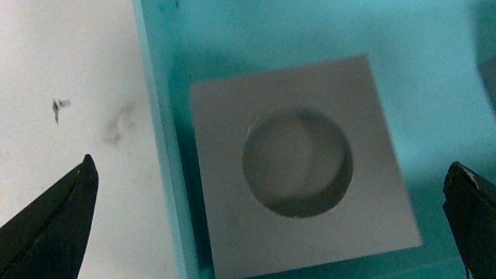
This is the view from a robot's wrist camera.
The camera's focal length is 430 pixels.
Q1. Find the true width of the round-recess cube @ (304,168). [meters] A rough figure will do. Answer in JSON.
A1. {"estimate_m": 0.09}

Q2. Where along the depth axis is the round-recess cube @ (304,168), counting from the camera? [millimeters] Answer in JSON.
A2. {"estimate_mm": 203}

